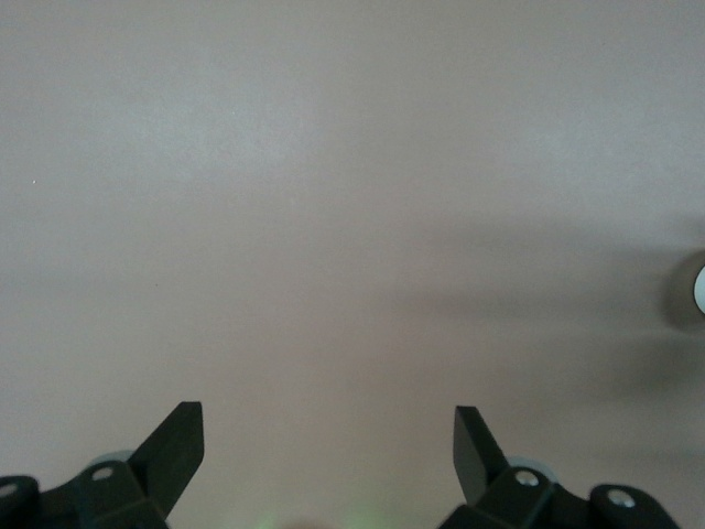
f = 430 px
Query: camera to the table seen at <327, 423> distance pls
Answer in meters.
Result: About 0.632m.
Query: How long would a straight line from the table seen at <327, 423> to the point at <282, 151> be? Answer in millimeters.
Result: About 394mm.
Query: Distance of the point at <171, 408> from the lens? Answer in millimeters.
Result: About 631mm.
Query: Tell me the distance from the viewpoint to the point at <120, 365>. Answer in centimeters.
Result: About 61.9cm.
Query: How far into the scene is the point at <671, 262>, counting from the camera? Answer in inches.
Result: About 22.8in.
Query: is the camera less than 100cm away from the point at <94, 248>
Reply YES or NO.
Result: YES.
